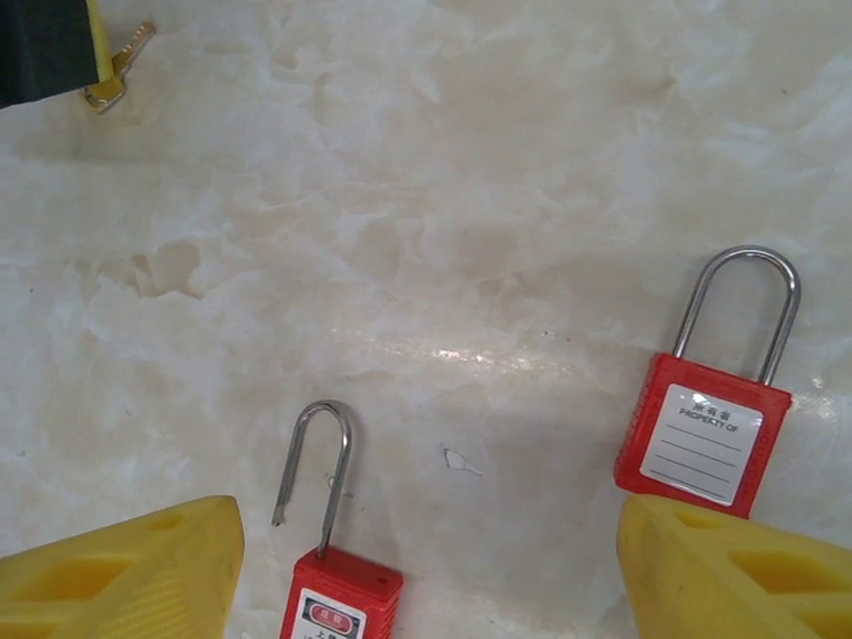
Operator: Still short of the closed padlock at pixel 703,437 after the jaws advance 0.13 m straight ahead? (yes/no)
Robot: No.
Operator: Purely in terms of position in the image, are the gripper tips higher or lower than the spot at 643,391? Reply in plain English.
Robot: In the image, the gripper tips appear lower than the spot at 643,391.
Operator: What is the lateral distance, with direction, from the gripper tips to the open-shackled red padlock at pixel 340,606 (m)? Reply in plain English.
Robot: The sideways correction needed to align the end effector with the open-shackled red padlock at pixel 340,606 is 0.032 m to the left.
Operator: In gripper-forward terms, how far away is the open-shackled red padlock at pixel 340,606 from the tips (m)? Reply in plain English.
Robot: The remaining forward travel before the fingers are even with the open-shackled red padlock at pixel 340,606 is 0.058 m.
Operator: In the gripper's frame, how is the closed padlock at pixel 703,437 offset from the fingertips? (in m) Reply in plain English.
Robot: The fingertips will meet the closed padlock at pixel 703,437 after a gripper-frame move of 0.084 m to the right, 0.027 m down and 0.059 m forward.
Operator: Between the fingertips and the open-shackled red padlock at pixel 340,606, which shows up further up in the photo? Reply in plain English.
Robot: In the photo, the fingertips appear further up.
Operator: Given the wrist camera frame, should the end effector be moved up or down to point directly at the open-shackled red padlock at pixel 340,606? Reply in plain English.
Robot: In this camera frame, the fingers aim at the open-shackled red padlock at pixel 340,606 once they move down.
